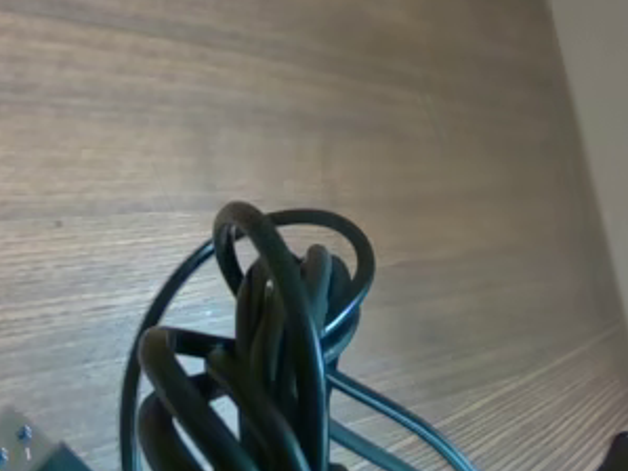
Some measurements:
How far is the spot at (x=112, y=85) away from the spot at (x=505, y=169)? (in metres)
0.417 metres

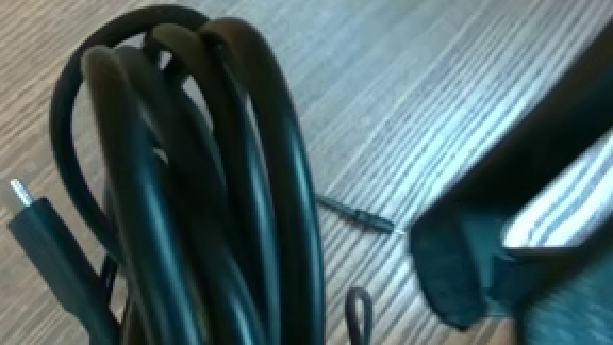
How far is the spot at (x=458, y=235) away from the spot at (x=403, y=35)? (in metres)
0.286 metres

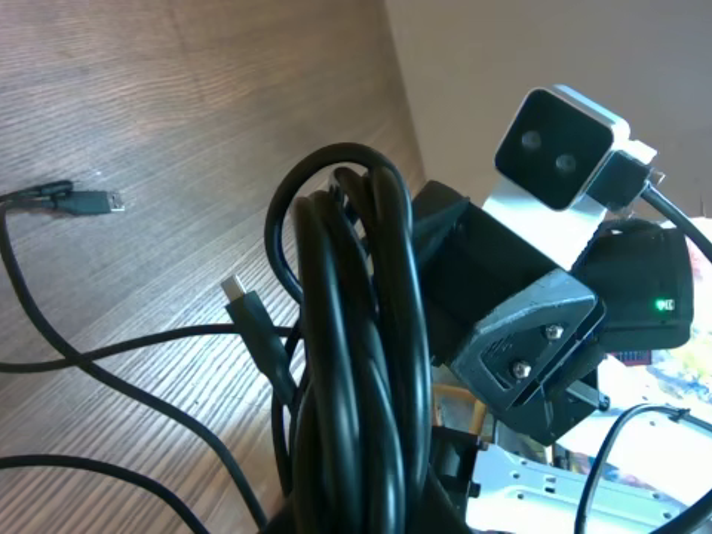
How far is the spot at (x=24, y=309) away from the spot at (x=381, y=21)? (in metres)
0.647 metres

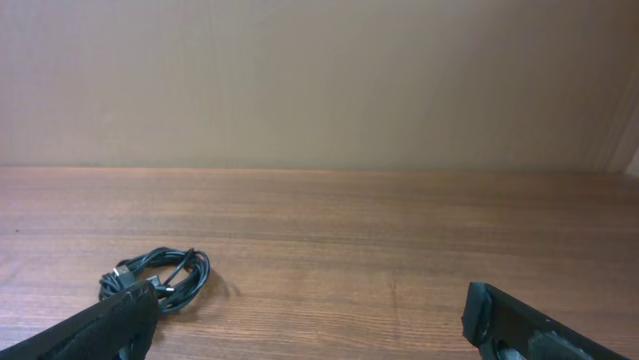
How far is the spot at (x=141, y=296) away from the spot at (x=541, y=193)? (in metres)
0.610 metres

